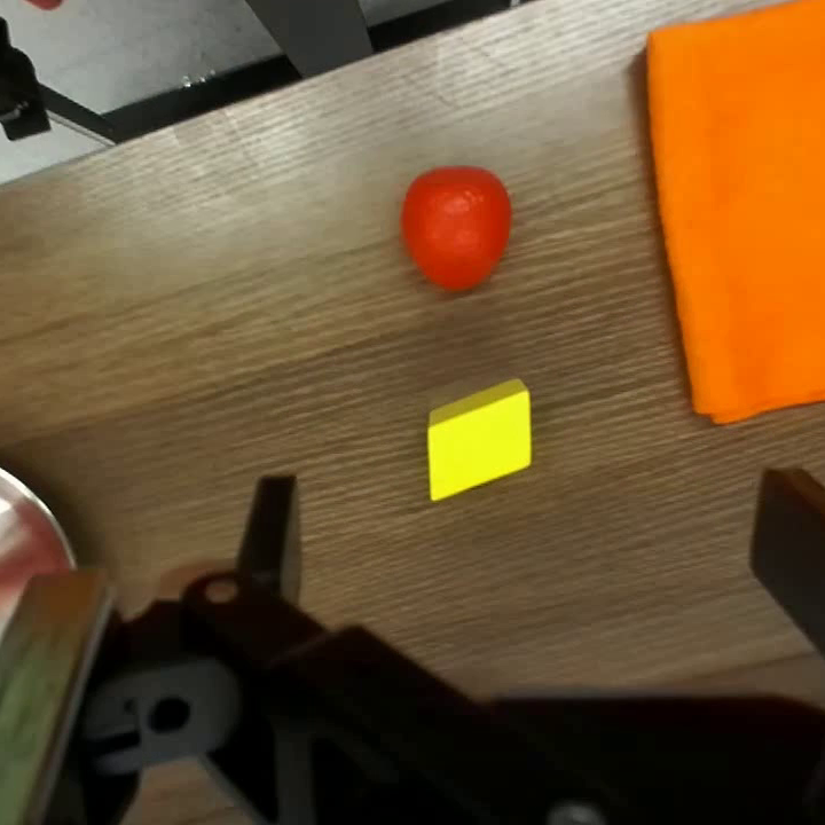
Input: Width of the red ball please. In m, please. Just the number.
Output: 0.041
